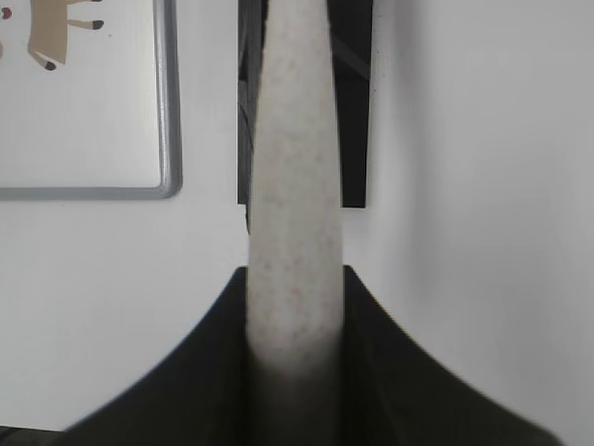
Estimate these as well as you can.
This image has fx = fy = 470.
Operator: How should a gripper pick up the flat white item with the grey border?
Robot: Grasp it gently by its grey rim and keep it level while lifting.
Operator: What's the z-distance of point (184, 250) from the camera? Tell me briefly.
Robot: Depth: 30.7cm.
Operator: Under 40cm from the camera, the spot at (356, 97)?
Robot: yes
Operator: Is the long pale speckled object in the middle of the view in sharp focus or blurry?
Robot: Slightly blurry
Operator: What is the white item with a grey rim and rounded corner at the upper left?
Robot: It looks like a flat white board or tray with a grey edge and part of an animal picture on it.
